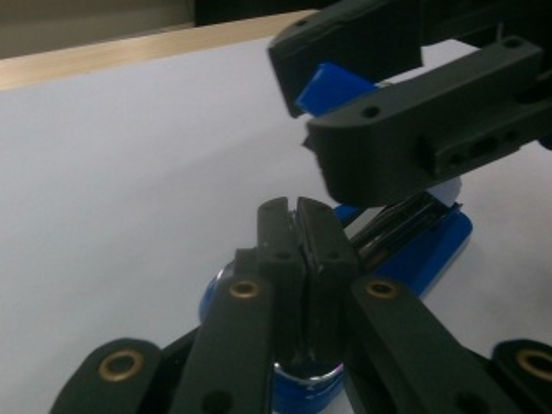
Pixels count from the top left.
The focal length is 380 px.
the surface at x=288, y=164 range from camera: 21.9 centimetres
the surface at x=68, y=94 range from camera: 23.8 centimetres
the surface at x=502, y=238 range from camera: 20.0 centimetres
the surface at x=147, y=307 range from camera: 13.7 centimetres
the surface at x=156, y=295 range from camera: 14.2 centimetres
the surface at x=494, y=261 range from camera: 18.6 centimetres
